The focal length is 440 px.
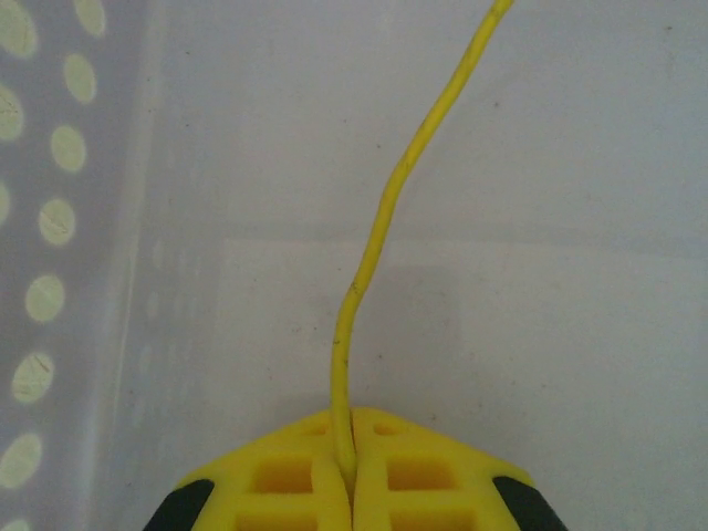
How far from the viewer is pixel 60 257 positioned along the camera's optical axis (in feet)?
0.277

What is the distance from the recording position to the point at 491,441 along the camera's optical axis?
0.302 feet

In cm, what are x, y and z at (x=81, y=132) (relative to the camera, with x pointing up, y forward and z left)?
(2.8, 8.8, 5.4)

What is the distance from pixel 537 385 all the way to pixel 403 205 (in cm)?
4.9

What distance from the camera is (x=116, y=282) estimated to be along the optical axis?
0.323ft

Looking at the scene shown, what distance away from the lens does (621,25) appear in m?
0.101

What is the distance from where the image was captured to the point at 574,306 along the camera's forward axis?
94 mm

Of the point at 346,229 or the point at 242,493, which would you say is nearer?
the point at 242,493

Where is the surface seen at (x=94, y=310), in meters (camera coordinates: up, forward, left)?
(-0.009, 0.093, 0.055)

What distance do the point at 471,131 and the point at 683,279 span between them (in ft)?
0.184

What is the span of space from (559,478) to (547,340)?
29 millimetres

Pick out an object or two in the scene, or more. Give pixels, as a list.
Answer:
- thin yellow cable [375, 245]

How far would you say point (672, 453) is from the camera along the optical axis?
89 mm

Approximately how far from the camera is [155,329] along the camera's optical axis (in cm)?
9.9

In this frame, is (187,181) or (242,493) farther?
(187,181)

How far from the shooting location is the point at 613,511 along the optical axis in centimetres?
8.9

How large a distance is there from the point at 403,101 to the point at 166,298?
72 mm
